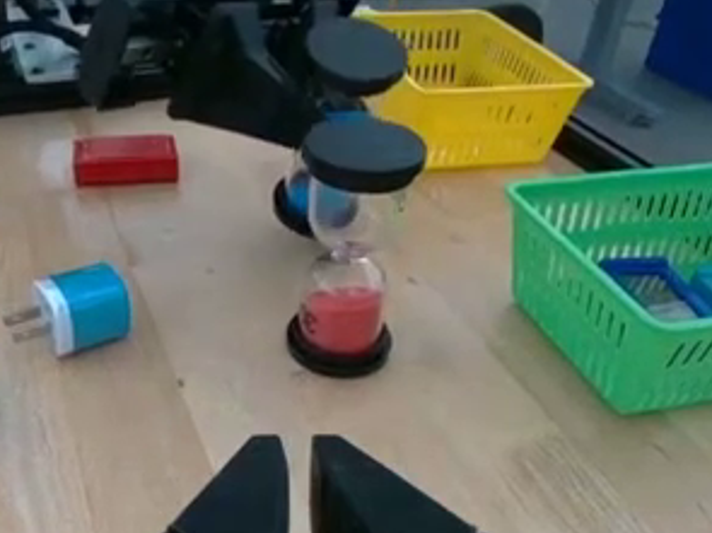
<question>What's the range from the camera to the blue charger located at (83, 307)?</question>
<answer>About 314mm.</answer>
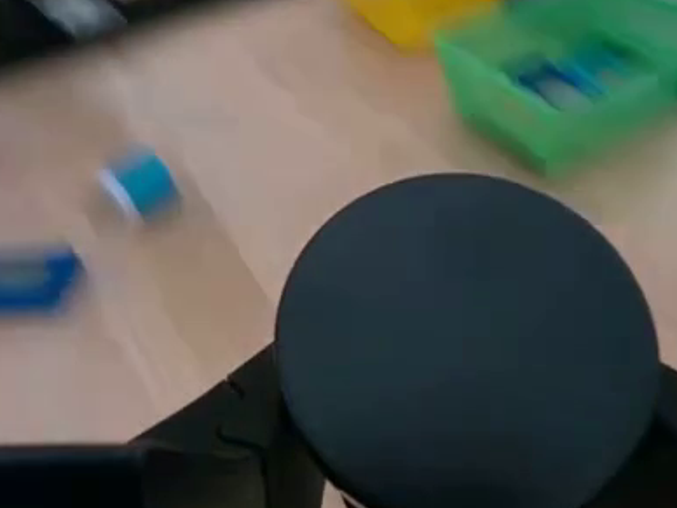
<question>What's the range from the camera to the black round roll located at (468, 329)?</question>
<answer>About 67mm.</answer>
